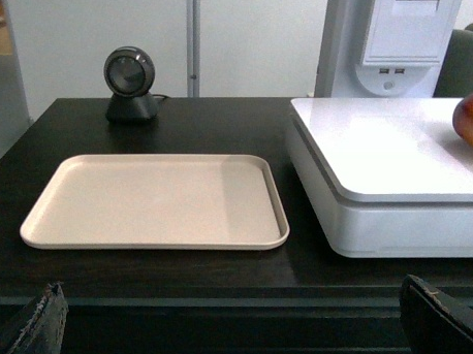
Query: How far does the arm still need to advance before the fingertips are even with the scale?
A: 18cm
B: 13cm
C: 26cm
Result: C
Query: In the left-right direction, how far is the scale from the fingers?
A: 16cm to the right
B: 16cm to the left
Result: A
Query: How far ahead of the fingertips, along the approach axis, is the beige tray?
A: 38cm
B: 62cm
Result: A
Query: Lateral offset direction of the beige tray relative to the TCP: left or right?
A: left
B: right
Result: A
